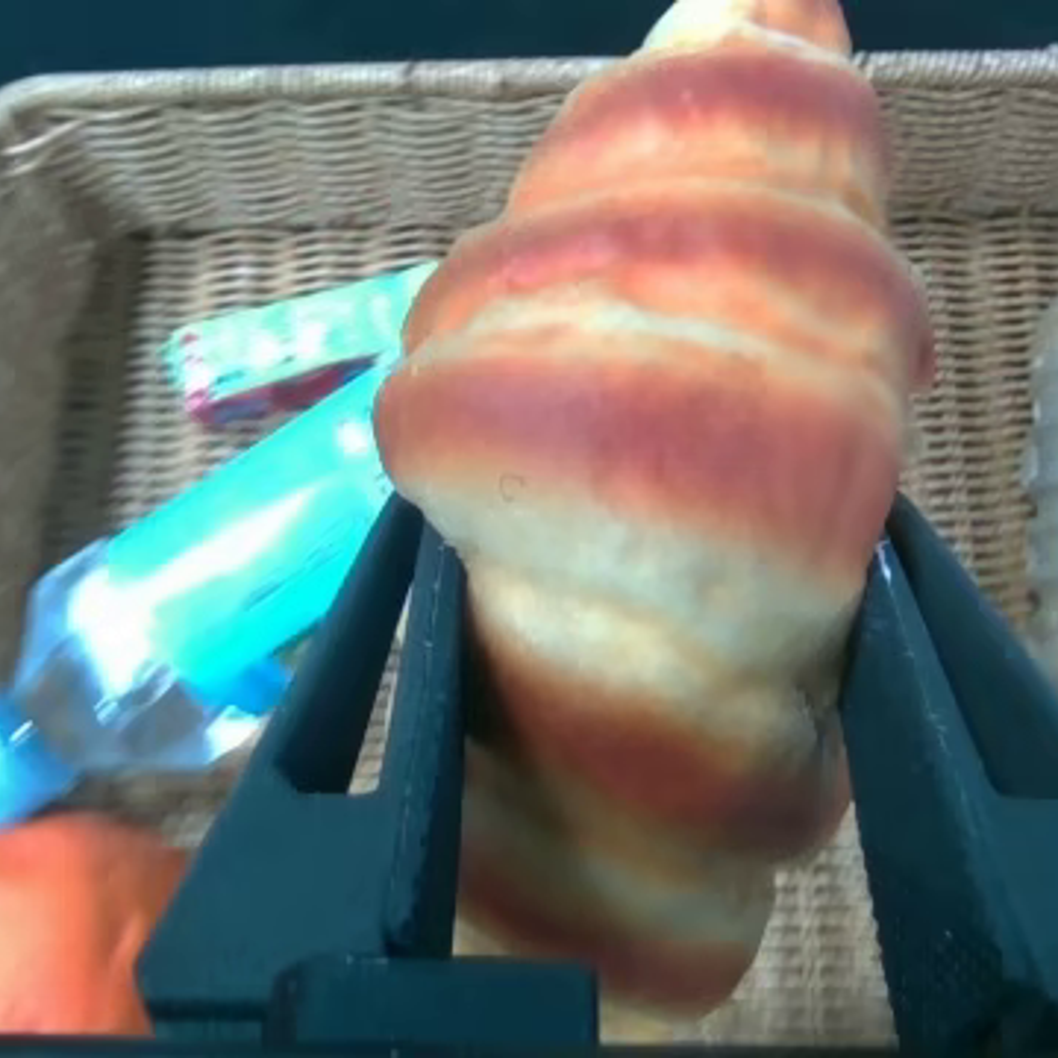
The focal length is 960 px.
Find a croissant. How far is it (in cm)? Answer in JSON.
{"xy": [668, 333], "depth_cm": 8.9}
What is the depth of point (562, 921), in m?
0.11
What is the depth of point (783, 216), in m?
0.09
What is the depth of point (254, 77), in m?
0.28
